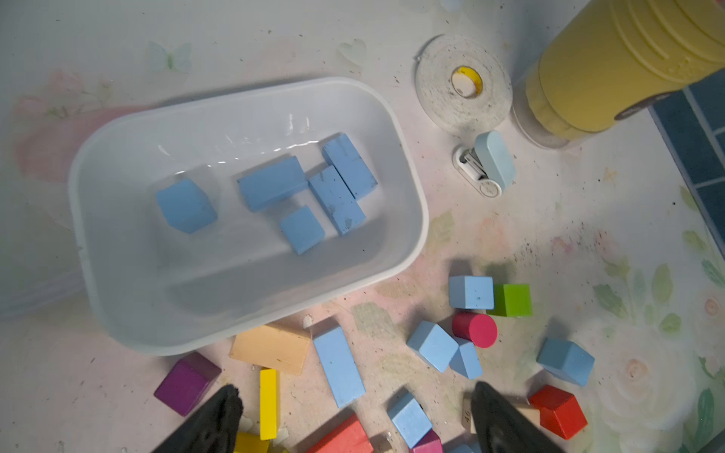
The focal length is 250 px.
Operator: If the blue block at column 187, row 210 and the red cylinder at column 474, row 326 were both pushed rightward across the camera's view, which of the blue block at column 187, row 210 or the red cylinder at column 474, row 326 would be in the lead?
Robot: the red cylinder
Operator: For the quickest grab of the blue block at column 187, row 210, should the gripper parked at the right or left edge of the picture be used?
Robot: left
